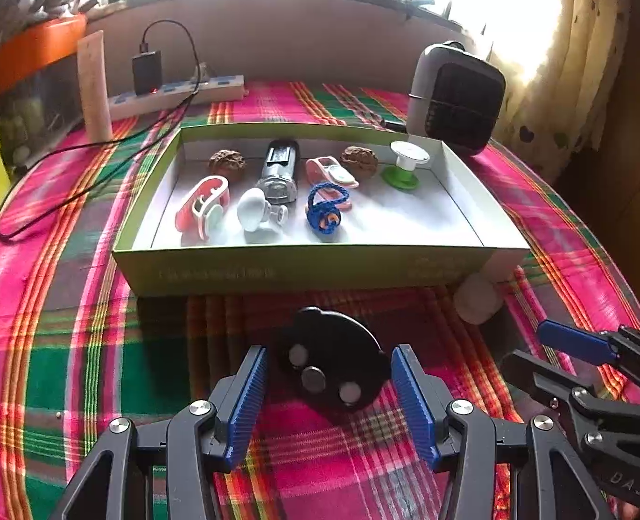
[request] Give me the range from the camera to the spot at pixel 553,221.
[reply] 26.1 centimeters
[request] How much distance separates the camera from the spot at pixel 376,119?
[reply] 36.3 centimeters
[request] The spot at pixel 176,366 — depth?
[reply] 11.5 centimeters
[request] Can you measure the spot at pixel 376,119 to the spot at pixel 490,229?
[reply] 25.0 centimeters
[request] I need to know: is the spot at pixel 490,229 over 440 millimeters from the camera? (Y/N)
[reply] N
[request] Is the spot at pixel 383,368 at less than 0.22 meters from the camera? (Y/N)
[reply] Y
